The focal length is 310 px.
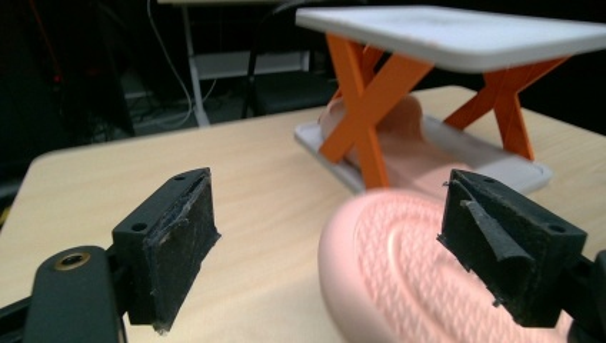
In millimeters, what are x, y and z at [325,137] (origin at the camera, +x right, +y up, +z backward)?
(31, 47, -434)

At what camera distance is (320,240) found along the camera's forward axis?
0.16 m

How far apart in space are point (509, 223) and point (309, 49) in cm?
111.5

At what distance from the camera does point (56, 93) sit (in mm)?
1467

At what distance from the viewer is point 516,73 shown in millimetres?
391

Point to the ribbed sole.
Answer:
(415, 272)

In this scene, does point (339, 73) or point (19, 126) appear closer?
point (339, 73)

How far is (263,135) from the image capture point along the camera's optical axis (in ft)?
1.56

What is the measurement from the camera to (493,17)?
0.39 m

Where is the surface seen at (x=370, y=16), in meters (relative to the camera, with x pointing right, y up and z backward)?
(0.077, 0.177, -0.353)

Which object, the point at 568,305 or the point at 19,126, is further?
the point at 19,126

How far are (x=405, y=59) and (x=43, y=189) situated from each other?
40.9 centimetres

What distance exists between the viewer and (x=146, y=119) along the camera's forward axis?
2.03 m

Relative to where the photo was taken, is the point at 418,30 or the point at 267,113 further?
the point at 267,113

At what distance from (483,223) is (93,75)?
1900 mm

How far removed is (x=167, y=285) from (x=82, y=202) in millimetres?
337

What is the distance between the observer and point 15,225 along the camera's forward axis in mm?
304

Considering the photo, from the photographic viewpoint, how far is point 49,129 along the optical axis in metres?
1.38
